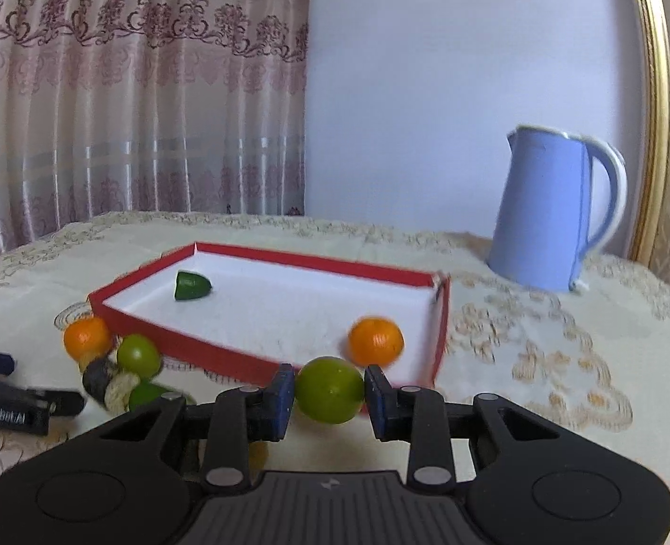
**How far does the spot at [237, 135] sit from the spot at [176, 363], in m? Reply in plain English.**
The distance is about 1.113 m.

**Checking: how far is the spot at [473, 321] from my camera right now, in m? Reply in plain English.**
Approximately 0.343 m.

**Does the camera see the spot at [477, 334] at a greater distance than the spot at [237, 135]? (Y/N)**
N

**The spot at [34, 376] vs the spot at [415, 205]: is the first one nearer the camera? (Y/N)**
Y

**Need the closer of the spot at [176, 363] and the spot at [360, 142] to the camera. Reply in plain English.**
The spot at [176, 363] sits closer.

**Calculate the distance from the spot at [473, 321] to the spot at [360, 142]. Answer in m. Reply in plain English.**
Estimated: 1.029 m.

